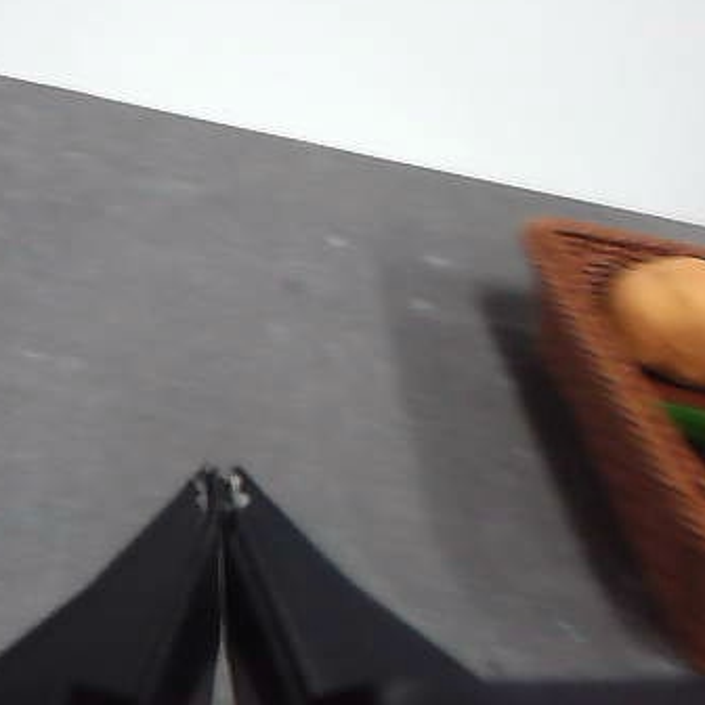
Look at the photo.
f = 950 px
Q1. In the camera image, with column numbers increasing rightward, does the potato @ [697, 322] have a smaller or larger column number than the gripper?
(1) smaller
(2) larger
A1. 2

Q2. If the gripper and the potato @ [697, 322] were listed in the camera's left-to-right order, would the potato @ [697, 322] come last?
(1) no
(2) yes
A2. 2

